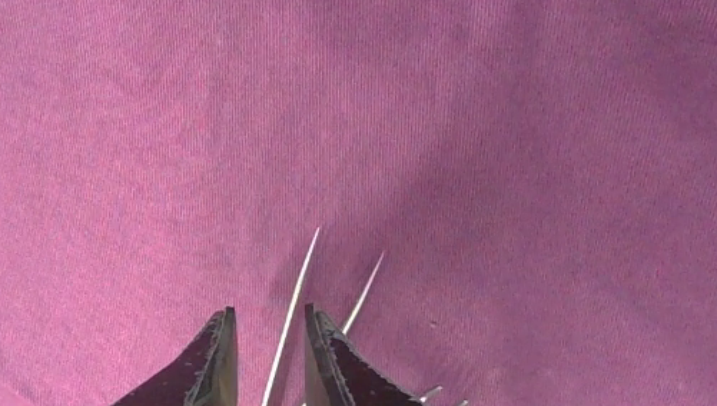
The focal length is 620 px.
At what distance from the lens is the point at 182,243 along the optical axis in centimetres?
16.0

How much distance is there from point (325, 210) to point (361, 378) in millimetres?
63

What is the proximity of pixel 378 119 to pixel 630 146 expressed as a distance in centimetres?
5.6

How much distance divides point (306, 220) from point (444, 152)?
1.46 inches

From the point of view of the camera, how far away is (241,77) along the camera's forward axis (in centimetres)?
14.7

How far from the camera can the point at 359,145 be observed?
0.494ft

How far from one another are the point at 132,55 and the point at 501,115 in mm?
88

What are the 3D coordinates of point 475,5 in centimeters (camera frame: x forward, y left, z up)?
(14.1, -2.4, 4.2)

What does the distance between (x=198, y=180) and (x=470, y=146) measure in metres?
0.067

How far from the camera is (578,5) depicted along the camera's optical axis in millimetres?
140

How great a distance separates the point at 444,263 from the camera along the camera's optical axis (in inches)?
6.23

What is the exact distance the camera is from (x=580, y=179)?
0.151 meters

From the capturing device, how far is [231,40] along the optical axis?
14.5cm

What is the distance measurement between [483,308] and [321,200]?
0.050 metres

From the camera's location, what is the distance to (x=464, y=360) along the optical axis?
16.6cm

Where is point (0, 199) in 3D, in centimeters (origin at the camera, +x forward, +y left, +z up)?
(15.9, 9.8, 0.1)

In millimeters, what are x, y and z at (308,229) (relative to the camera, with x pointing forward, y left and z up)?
(157, 13, -7)

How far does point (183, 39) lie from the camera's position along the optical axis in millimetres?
145
